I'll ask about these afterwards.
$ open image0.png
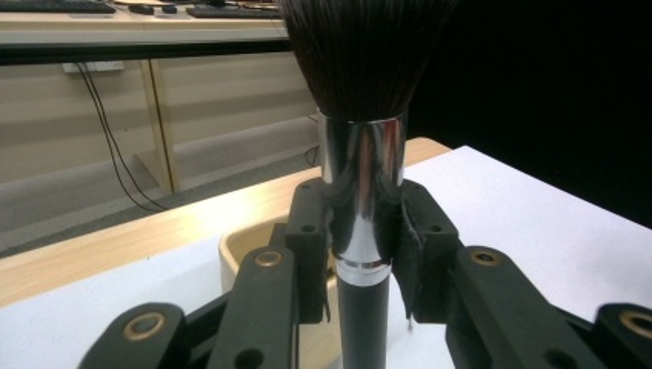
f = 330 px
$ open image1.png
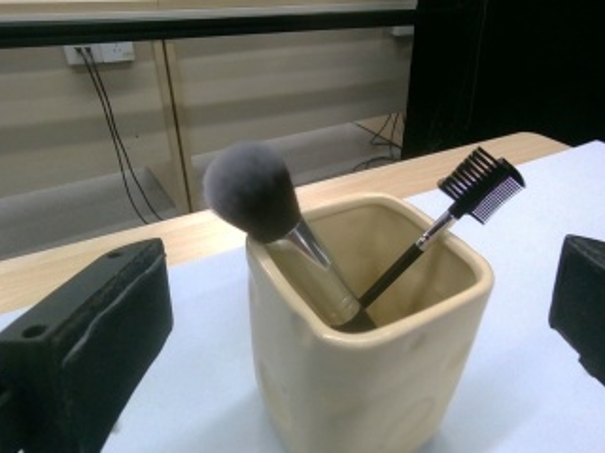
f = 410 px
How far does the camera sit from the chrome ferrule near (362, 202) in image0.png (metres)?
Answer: Roughly 0.081m from the viewpoint.
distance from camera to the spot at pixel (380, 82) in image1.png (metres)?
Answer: Roughly 1.760m.
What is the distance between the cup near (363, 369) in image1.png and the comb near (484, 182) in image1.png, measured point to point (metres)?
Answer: I get 0.089m.
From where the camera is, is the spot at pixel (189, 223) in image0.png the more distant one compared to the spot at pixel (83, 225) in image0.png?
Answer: No.
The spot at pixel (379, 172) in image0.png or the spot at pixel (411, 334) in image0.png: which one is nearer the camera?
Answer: the spot at pixel (379, 172) in image0.png
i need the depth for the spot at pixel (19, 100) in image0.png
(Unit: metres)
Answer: The spot at pixel (19, 100) in image0.png sits about 1.023m away.
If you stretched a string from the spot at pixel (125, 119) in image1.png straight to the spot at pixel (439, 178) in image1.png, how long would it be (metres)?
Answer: 1.087m
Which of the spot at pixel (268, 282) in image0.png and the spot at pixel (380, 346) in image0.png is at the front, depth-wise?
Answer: The spot at pixel (268, 282) in image0.png is nearer.
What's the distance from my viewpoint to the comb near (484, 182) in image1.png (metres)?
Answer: 0.163m.
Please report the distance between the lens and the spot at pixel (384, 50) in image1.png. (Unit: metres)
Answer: Looks like 1.676m.
